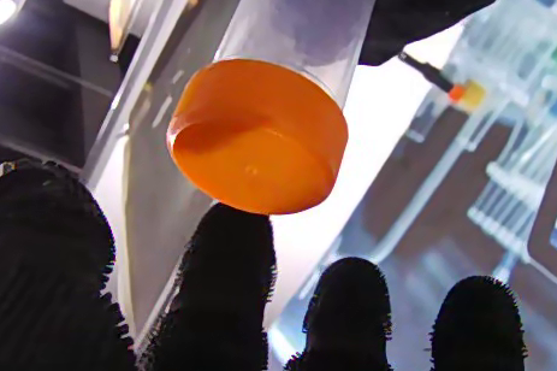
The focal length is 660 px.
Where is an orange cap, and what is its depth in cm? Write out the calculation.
Location: (255, 131)
Edges: (234, 207), (281, 67)
Size in pixels = √((281 − 234)² + (207 − 67)²) = 148 px
Real size ≈ 2.6 cm
Distance = focal length × real size ÷ size in pixels = 660 × 2.6 ÷ 148 = 11.6 cm
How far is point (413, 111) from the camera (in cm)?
109.2
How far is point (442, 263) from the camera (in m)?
0.965
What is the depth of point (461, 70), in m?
1.037
